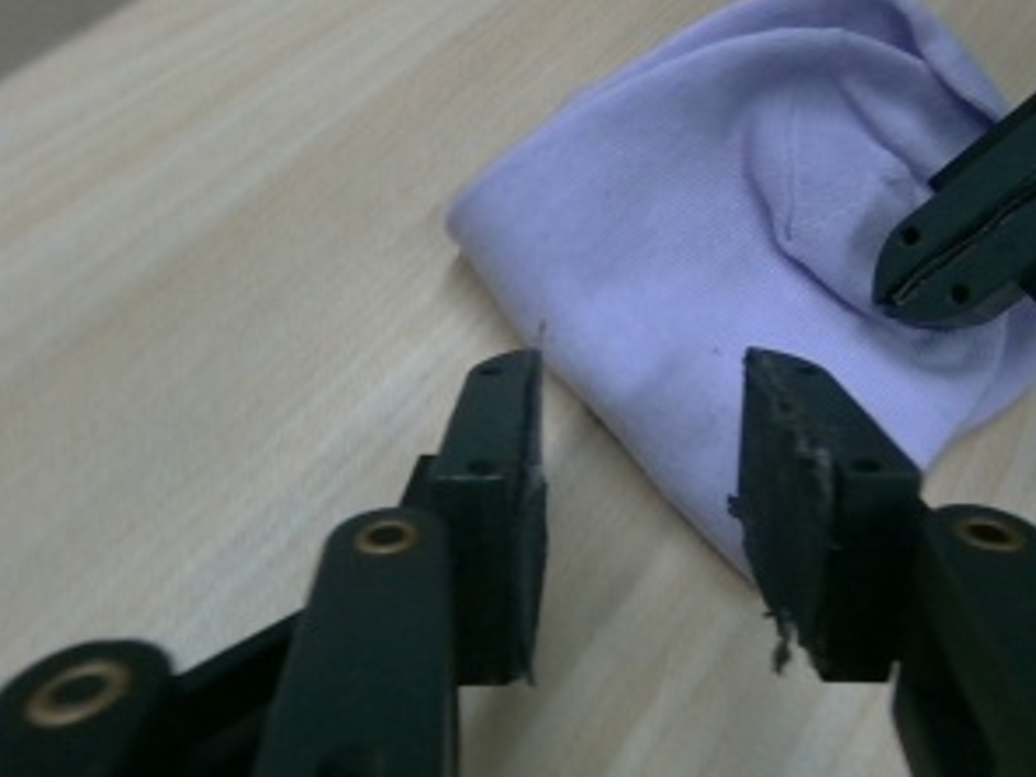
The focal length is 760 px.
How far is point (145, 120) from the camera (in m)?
0.14
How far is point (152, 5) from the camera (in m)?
0.16
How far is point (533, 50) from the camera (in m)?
0.17
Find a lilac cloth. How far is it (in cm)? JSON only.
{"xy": [673, 225], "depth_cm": 12.4}
